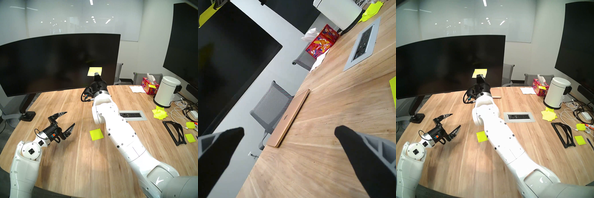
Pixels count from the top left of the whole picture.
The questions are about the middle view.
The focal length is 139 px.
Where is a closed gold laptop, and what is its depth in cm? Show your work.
Location: (289, 120)
Edges: (271, 146), (306, 89)
Span in pixels = sqrt((306 - 271)**2 + (146 - 89)**2) = 67 px
Actual span ~ 31.2 cm
Depth = focal length * actual span / span in pixels = 139 * 31.2 / 67 = 64.7 cm
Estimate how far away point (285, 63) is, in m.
2.639
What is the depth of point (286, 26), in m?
2.578
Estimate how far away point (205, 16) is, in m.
0.260
